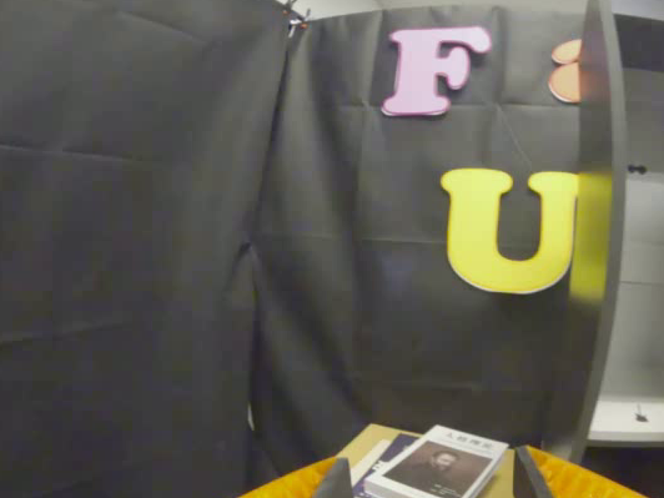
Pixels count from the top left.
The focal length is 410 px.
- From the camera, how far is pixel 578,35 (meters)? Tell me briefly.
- The z-distance from the camera to pixel 578,35 is 0.737 meters.
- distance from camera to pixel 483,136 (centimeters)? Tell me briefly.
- Pixel 483,136 lies at roughly 81.9 centimeters from the camera.
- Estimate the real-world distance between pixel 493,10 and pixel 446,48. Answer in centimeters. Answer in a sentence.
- The real-world distance between pixel 493,10 and pixel 446,48 is approximately 19.9 centimeters.
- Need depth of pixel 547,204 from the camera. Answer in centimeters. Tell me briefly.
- Looking through the camera, pixel 547,204 is about 72.5 centimeters away.
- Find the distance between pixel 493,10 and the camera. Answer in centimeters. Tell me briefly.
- Measured from the camera, pixel 493,10 is 83.2 centimeters away.
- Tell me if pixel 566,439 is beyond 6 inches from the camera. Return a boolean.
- True
